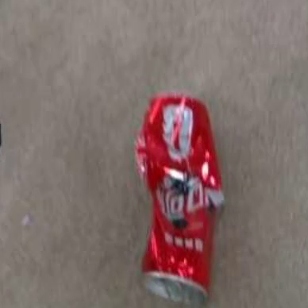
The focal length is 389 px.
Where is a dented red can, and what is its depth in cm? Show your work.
Position in the image: (178, 197)
Opposite edges: (152, 199), (223, 195)
Span in pixels = √((223 − 152)² + (199 − 195)²) = 71 px
Physical span ≈ 6.1 cm
Distance from the camera = focal length × physical span / span in pixels = 389 × 6.1 / 71 = 33.4 cm
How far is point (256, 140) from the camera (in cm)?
37.2
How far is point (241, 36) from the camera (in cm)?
42.0
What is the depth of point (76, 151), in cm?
40.1
